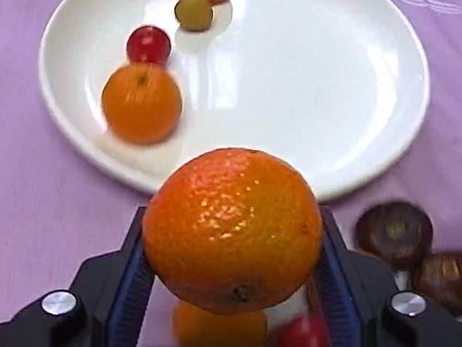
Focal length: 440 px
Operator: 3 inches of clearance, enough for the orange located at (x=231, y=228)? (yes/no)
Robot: Yes
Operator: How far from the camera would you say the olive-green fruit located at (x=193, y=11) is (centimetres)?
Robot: 31 centimetres from the camera.
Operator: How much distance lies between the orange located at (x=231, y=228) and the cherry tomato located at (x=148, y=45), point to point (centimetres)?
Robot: 20 centimetres
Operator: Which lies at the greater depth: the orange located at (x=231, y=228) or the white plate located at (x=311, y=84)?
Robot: It's the white plate.
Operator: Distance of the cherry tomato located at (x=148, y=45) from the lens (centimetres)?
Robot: Depth: 27 centimetres.
